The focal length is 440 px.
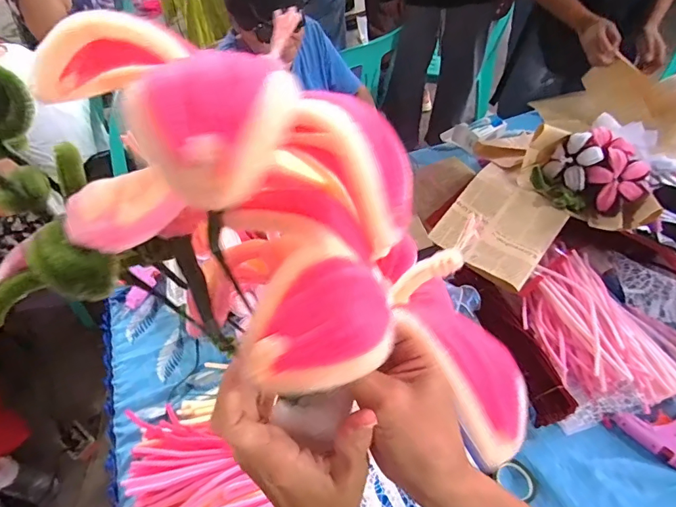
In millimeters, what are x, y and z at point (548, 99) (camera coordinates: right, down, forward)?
(621, -456, 1272)

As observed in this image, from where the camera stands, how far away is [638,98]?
101.7cm

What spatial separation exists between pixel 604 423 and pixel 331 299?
0.719 metres

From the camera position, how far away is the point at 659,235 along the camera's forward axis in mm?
827

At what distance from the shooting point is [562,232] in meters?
0.860

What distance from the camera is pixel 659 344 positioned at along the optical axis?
0.719 metres

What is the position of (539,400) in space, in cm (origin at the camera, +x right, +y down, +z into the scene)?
(30.9, 22.6, 66.0)

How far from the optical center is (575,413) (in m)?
0.673

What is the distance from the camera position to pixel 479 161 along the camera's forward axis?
1.079 m

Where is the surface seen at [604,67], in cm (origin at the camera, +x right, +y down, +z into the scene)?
(66.8, -46.7, 107.2)

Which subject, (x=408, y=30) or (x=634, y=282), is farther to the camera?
(x=408, y=30)

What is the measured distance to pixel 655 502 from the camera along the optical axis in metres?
0.594

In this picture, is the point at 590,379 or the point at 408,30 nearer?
the point at 590,379

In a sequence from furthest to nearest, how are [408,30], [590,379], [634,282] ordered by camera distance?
[408,30] > [634,282] > [590,379]

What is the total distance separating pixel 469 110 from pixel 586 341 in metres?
1.742

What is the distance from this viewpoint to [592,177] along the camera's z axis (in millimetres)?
825

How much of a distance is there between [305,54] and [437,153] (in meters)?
0.445

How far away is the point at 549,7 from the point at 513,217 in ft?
2.283

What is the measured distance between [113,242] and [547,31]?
1.402 metres

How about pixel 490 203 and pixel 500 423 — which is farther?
pixel 490 203

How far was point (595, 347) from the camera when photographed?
69.6 centimetres

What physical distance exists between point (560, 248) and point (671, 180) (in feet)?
1.199

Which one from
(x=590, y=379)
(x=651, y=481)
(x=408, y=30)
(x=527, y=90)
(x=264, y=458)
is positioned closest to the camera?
(x=264, y=458)
